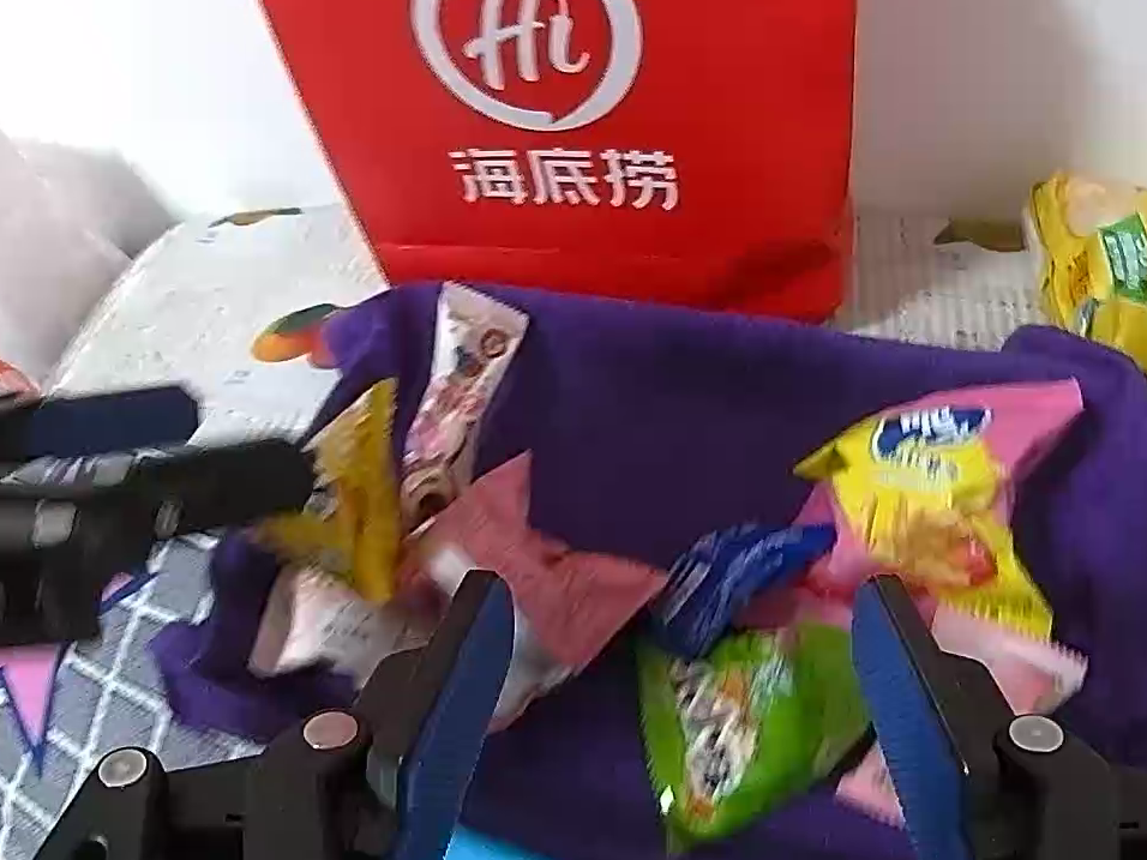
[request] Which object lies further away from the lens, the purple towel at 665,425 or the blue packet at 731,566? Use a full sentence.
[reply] Of the purple towel at 665,425 and the blue packet at 731,566, the more distant from the viewpoint is the purple towel.
